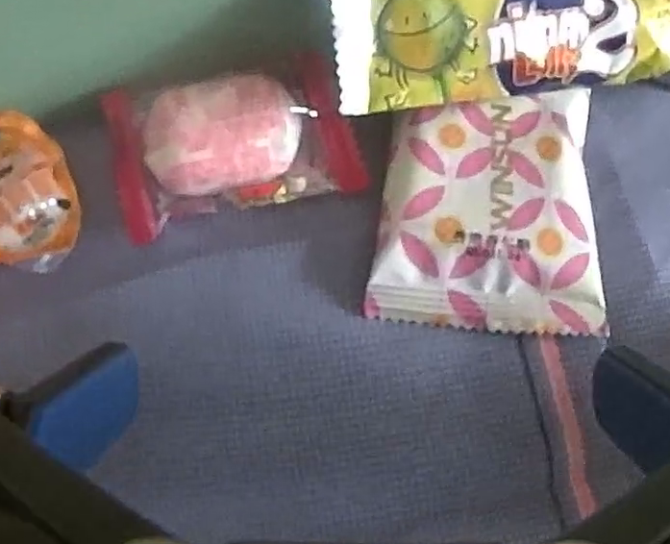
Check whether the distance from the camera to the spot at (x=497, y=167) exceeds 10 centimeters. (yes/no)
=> Yes.
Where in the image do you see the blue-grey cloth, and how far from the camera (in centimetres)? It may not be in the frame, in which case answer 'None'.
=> (x=260, y=379), 16.9 centimeters
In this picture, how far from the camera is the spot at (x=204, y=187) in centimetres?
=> ~17.9 centimeters.
